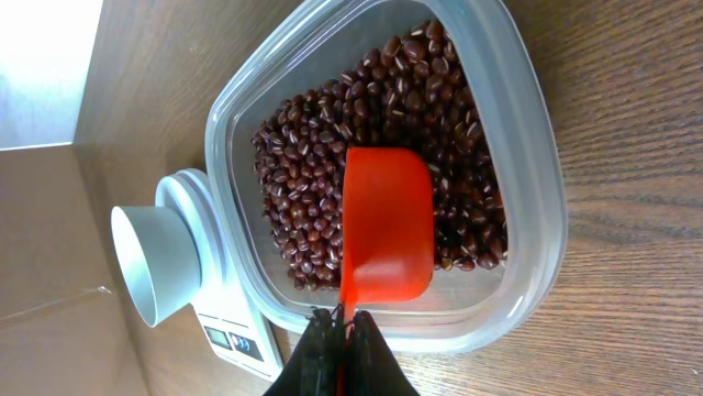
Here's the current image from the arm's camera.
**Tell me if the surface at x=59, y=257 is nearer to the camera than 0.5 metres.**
no

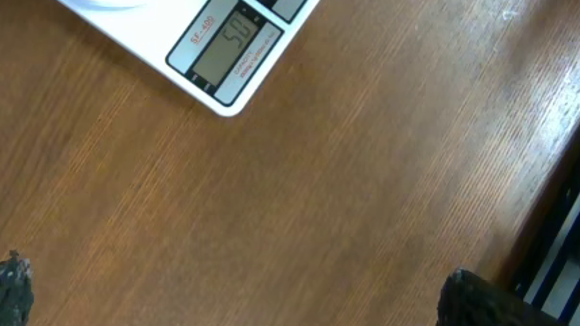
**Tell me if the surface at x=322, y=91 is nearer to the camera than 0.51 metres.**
yes

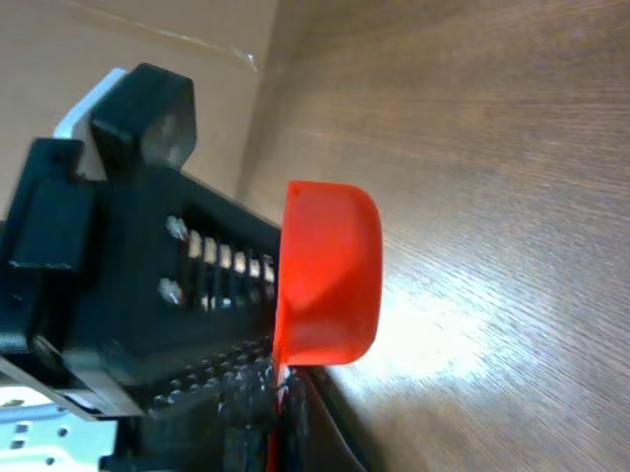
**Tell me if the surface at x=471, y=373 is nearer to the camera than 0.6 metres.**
yes

